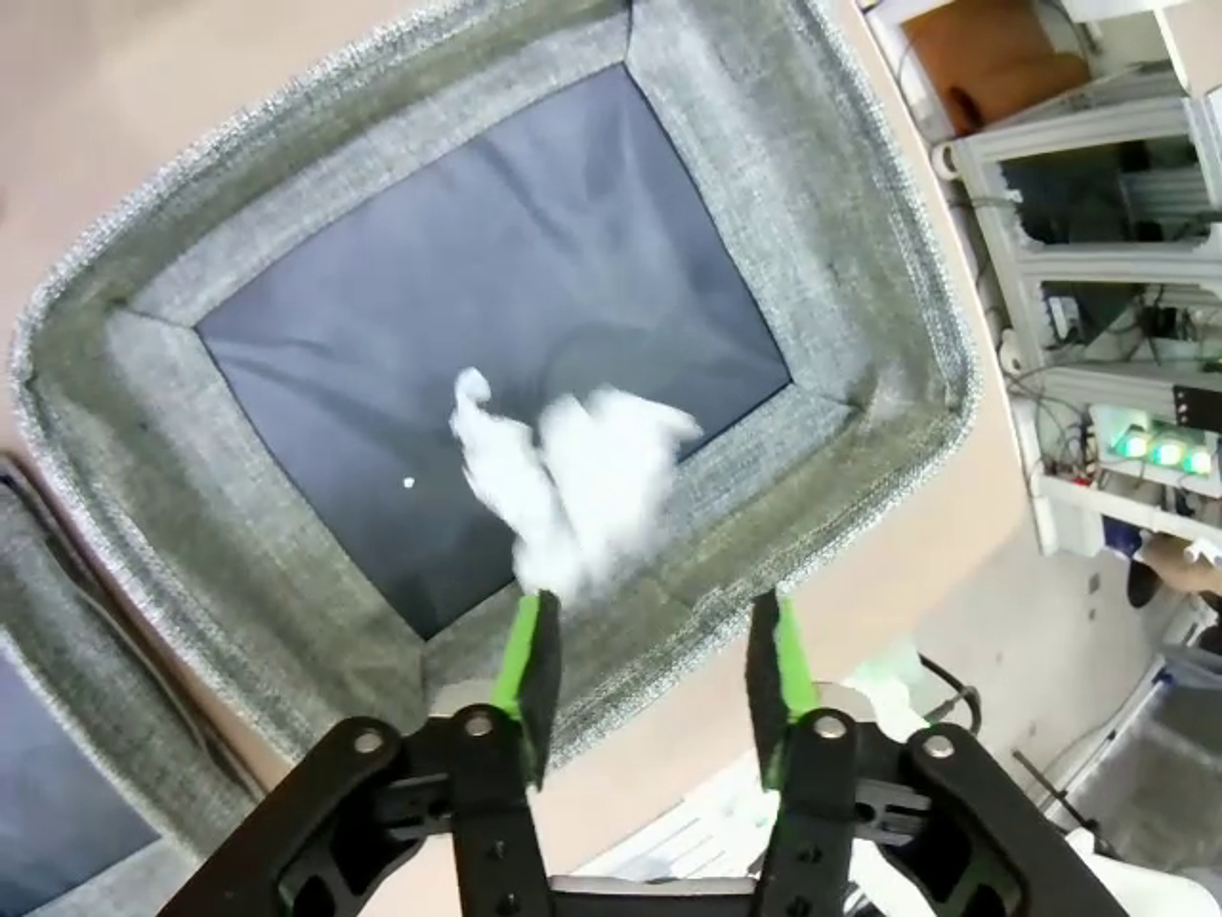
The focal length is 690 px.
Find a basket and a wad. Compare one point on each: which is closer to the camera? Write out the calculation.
Basket: at (802, 115), depth ≈ 24.4 cm
Wad: at (575, 480), depth ≈ 28.2 cm
Depths: 24.4 < 28.2
Answer: basket
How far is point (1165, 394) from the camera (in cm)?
106.6
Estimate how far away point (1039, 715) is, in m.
1.887
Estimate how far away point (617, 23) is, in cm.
24.4
